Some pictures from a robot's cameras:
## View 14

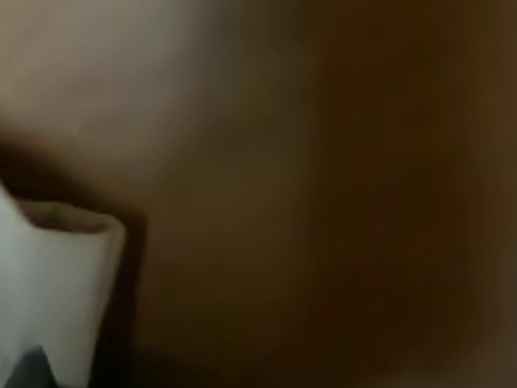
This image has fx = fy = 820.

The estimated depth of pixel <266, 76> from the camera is 93 millimeters.
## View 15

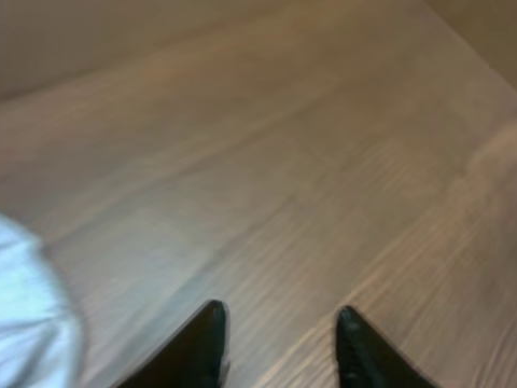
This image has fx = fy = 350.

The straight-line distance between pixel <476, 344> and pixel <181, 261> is 342 millimeters.
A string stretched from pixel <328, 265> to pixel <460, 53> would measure 505 millimeters.
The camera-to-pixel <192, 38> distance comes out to 477 millimeters.
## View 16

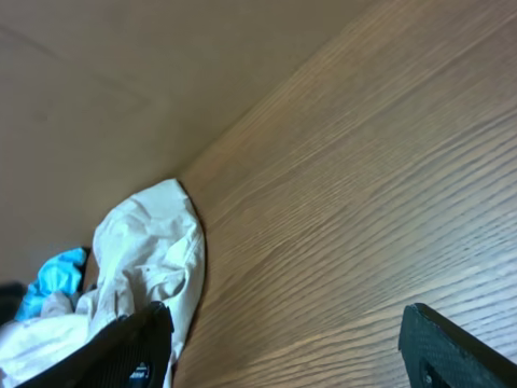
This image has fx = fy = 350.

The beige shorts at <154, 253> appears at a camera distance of 585 millimeters.
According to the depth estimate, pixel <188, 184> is 661 millimeters from the camera.
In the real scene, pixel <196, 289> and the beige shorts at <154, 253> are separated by 104 millimeters, point to point.
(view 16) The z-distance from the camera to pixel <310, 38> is 514 millimeters.
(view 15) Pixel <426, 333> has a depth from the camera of 371 millimeters.
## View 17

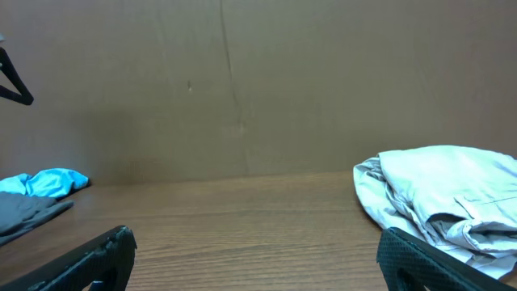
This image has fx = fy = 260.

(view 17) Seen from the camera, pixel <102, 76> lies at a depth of 614 millimeters.
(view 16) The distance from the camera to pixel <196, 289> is 530 millimeters.
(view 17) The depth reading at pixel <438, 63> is 529 millimeters.
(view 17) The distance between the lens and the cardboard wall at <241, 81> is 584 millimeters.
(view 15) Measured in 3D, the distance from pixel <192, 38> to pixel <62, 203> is 272 millimeters.
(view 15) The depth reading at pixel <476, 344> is 378 millimeters.
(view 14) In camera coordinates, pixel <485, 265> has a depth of 95 millimeters.
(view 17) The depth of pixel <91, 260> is 71 millimeters.
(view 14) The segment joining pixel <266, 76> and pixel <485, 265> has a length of 30 millimeters.
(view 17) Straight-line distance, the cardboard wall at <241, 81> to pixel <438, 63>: 409 millimeters.
